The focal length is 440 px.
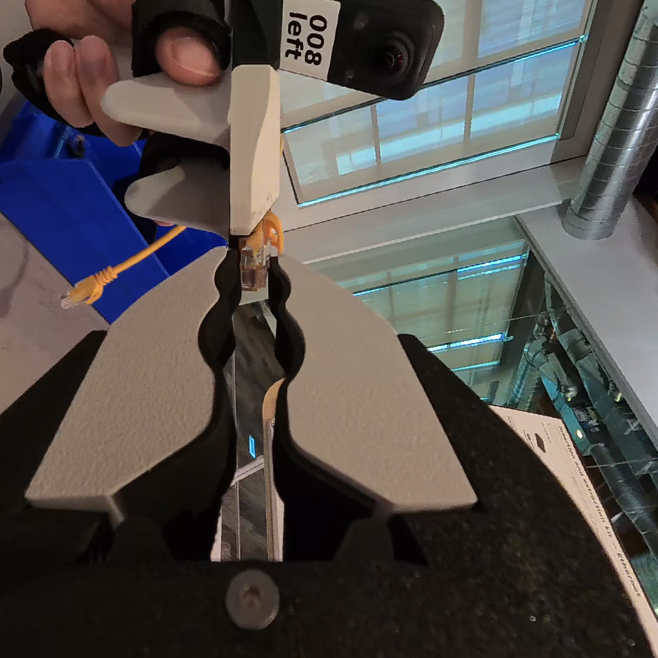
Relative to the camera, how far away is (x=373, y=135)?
334.7cm

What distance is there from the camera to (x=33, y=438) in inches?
2.55

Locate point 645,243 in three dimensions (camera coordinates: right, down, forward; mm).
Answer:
(2138, -643, 3456)

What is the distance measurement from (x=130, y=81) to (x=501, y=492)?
154mm

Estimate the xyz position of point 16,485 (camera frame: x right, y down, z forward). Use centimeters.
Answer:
(-4.5, 2.2, 5.9)

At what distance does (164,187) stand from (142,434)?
5.15 inches

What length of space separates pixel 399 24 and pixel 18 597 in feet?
0.796

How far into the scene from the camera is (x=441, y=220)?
12.027 ft

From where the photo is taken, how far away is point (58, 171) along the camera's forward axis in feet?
0.920

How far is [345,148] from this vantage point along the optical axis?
11.081 ft

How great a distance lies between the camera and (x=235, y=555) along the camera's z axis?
286.8 cm

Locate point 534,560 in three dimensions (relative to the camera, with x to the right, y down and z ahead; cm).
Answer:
(2.5, 2.9, 6.5)

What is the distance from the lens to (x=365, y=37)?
0.684 feet

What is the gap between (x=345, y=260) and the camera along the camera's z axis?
13.171 feet

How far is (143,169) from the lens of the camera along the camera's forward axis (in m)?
0.177
